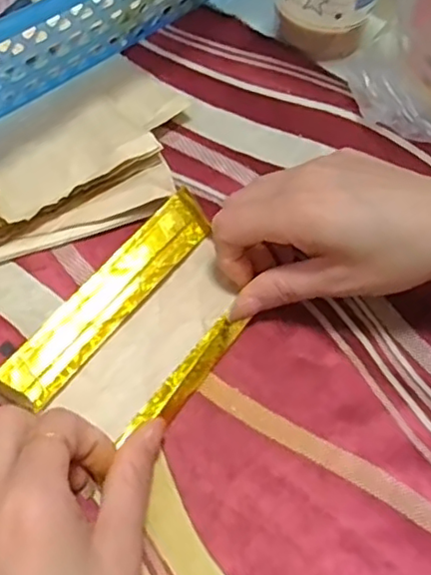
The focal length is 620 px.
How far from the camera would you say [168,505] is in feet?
0.893

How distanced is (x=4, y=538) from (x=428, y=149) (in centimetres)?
30.4

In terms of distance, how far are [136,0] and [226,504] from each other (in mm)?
287

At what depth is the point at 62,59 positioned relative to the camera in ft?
1.168

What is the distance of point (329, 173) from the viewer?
0.285m

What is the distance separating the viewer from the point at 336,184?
279mm

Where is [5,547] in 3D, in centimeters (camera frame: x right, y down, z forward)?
(-6.7, 8.2, 21.4)

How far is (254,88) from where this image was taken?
0.399 metres

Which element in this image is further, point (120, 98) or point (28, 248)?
point (120, 98)

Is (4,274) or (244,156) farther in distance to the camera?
(244,156)

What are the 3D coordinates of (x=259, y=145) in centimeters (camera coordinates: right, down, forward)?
(2.7, -8.8, 37.3)

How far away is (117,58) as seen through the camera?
40.2 centimetres

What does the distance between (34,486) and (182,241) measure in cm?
14.5

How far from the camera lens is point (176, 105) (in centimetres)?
36.5

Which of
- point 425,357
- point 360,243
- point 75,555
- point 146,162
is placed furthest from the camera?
point 146,162

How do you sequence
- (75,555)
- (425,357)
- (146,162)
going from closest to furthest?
(75,555) < (425,357) < (146,162)

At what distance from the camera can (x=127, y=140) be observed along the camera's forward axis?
0.346 m

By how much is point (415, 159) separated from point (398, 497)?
0.199m

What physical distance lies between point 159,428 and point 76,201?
130mm

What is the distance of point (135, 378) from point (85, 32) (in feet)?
0.667

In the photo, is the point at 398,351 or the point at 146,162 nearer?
the point at 398,351

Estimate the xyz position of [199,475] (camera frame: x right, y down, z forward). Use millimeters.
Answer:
(-8, 89, 315)

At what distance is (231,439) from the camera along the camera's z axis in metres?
0.316
